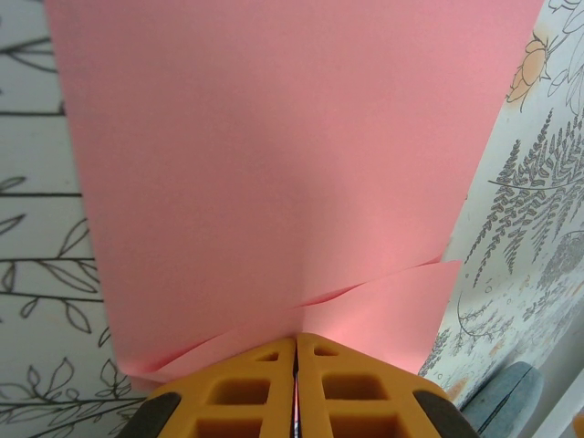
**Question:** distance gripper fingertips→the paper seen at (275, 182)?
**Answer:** 5.1 cm.

